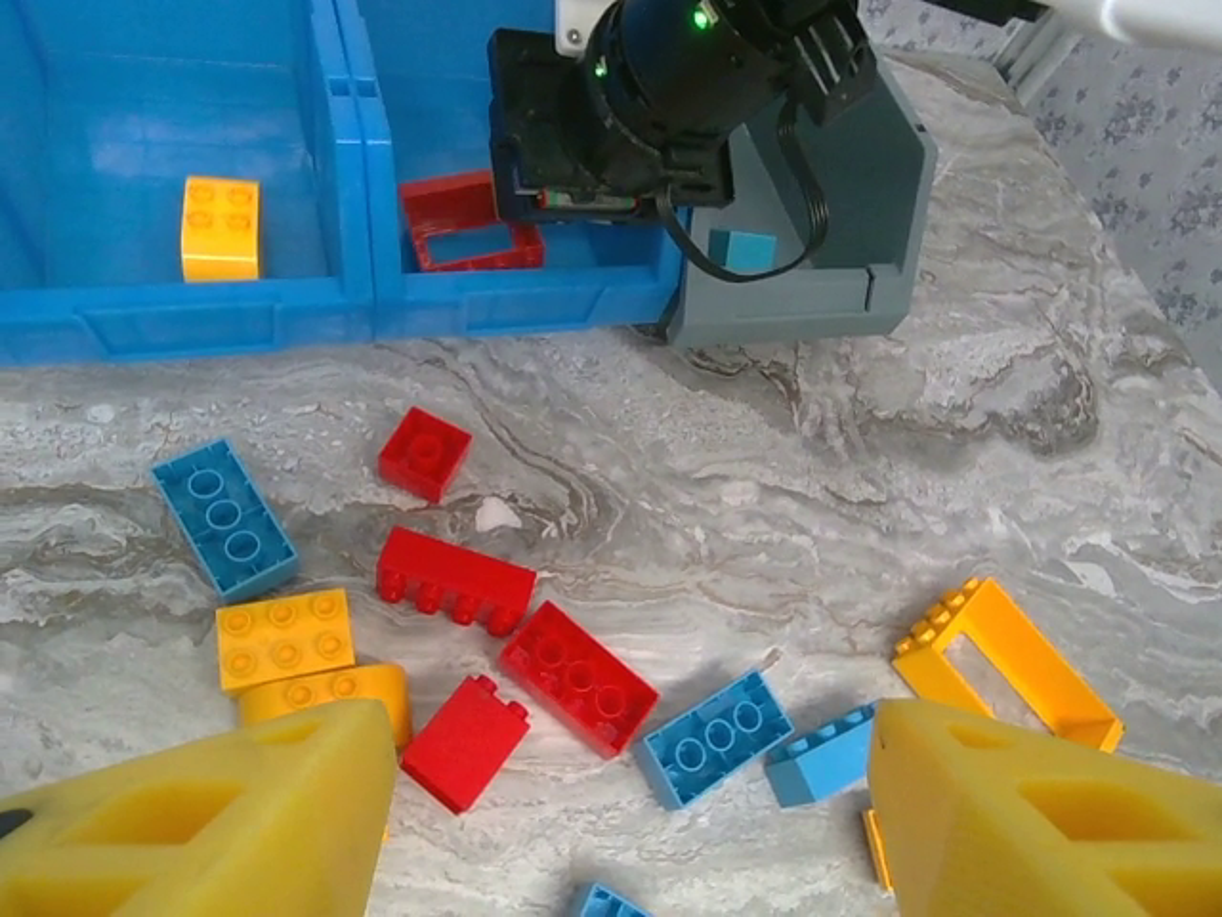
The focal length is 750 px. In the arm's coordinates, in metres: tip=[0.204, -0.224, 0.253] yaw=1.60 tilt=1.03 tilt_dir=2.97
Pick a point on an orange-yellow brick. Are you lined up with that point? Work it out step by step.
Orange-yellow brick: pixel (218, 226)
Where the gripper would land if it went straight down: (439, 856)
Gap right in the picture ≈ -0.137 m
Gap up in the picture ≈ 0.251 m
Picture right, in the arm's axes = (cos(yaw), sin(yaw)) = (cos(1.60), sin(1.60)) = (-0.029, 1.000)
Picture up, in the arm's axes = (-sin(yaw), cos(yaw)) = (-1.000, -0.029)
Move = gap right × picture right + gap up × picture up = -0.137 × (-0.029, 1.000) + 0.251 × (-1.000, -0.029) = (-0.247, -0.144) m
New position = tip + move = (0.204, -0.224) + (-0.247, -0.144) = (-0.043, -0.368) m
Length of the move = √((-0.247)² + (-0.144)²) = 0.286 m
Lined up (within 0.02 m)? 0.286 ≥ 0.02, so no
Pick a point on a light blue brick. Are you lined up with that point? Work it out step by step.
Light blue brick: pixel (749, 251)
Where the gripper would land if it went straight down: (439, 856)
Gap right in the picture ≈ 0.142 m
Gap up in the picture ≈ 0.329 m
Picture right, in the arm's axes = (cos(yaw), sin(yaw)) = (cos(1.60), sin(1.60)) = (-0.029, 1.000)
Picture up, in the arm's axes = (-sin(yaw), cos(yaw)) = (-1.000, -0.029)
Move = gap right × picture right + gap up × picture up = 0.142 × (-0.029, 1.000) + 0.329 × (-1.000, -0.029) = (-0.333, 0.132) m
New position = tip + move = (0.204, -0.224) + (-0.333, 0.132) = (-0.129, -0.092) m
Length of the move = √((-0.333)² + 0.132²) = 0.358 m
Lined up (within 0.02 m)? 0.358 ≥ 0.02, so no
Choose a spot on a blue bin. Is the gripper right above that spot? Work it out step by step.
Blue bin: pixel (193, 316)
Where the gripper would land if it went straight down: (439, 856)
Gap right in the picture ≈ -0.130 m
Gap up in the picture ≈ 0.193 m
Picture right, in the arm's axes = (cos(yaw), sin(yaw)) = (cos(1.60), sin(1.60)) = (-0.029, 1.000)
Picture up, in the arm's axes = (-sin(yaw), cos(yaw)) = (-1.000, -0.029)
Move = gap right × picture right + gap up × picture up = -0.130 × (-0.029, 1.000) + 0.193 × (-1.000, -0.029) = (-0.189, -0.136) m
New position = tip + move = (0.204, -0.224) + (-0.189, -0.136) = (0.015, -0.360) m
Length of the move = √((-0.189)² + (-0.136)²) = 0.233 m
Lined up (within 0.02 m)? 0.233 ≥ 0.02, so no
